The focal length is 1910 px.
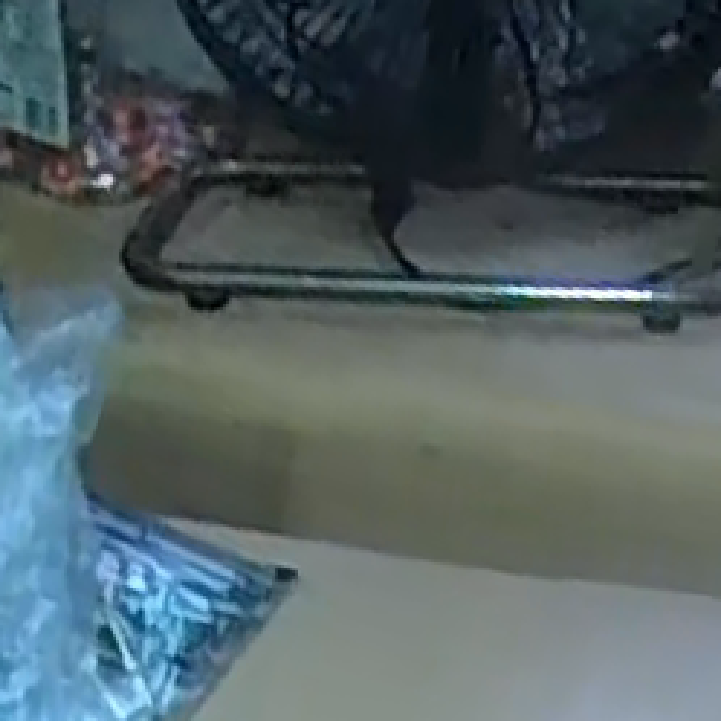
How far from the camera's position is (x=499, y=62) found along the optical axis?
0.864 m

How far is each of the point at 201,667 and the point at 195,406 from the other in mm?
279

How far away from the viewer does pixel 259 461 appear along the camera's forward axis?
2.684ft

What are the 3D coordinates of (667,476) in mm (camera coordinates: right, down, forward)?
(123, 46, 760)

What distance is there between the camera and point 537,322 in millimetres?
831

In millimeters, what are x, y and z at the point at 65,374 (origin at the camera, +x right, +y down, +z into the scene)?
(-82, 4, 533)

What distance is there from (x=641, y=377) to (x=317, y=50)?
0.693ft

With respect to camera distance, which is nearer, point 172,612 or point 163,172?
point 172,612

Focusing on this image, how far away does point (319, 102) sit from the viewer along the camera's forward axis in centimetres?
89.7

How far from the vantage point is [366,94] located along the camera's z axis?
888 mm

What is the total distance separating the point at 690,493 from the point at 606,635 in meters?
0.173

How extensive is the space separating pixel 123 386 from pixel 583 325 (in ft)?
0.660

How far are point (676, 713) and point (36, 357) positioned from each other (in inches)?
8.32

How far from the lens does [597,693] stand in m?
0.569

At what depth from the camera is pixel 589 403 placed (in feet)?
2.582

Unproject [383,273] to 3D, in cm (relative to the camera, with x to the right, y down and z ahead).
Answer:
(1.1, -3.9, 86.5)

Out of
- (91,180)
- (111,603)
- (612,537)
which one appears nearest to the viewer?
(111,603)

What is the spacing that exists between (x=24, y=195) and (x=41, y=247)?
33 millimetres

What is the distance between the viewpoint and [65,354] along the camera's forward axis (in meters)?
0.533

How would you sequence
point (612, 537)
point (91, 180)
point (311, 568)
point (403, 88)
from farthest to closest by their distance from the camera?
point (91, 180)
point (403, 88)
point (612, 537)
point (311, 568)

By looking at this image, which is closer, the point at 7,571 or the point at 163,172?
the point at 7,571

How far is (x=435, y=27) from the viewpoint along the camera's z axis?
844mm
